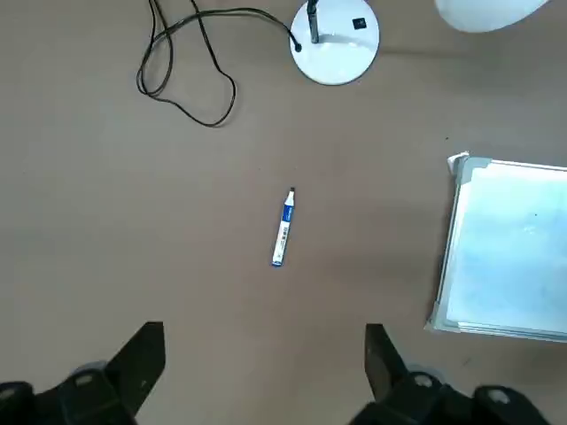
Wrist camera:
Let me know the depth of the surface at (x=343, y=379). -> 61.5 cm
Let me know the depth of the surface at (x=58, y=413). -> 9.0 cm
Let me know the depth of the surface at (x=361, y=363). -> 61.0 cm
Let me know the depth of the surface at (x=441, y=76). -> 54.7 cm
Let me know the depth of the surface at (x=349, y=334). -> 60.5 cm
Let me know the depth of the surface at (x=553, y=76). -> 54.0 cm
